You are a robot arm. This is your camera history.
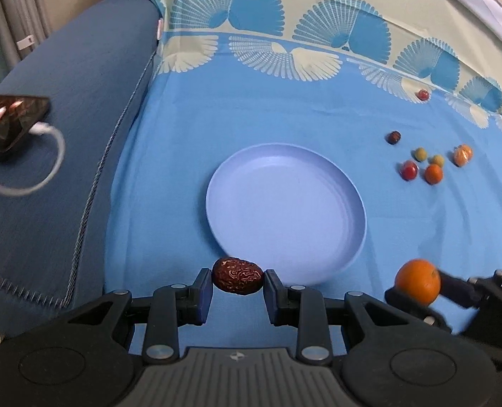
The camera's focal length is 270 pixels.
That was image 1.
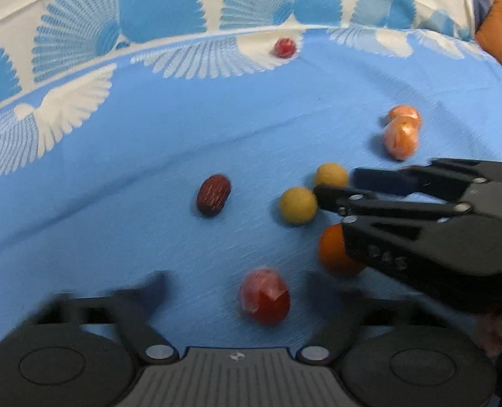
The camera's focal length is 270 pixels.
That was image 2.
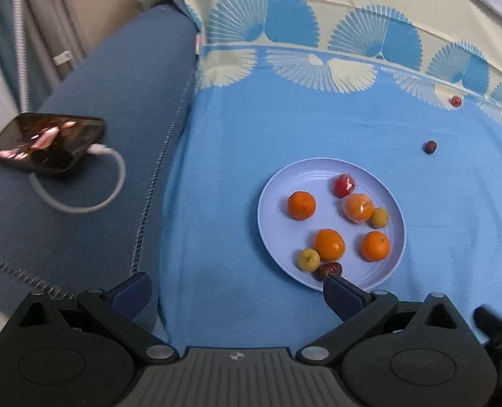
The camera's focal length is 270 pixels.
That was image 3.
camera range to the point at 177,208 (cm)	34.5
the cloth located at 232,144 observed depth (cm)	42.3
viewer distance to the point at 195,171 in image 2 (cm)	20.9
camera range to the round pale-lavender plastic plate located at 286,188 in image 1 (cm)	34.5
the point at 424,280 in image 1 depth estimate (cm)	15.1
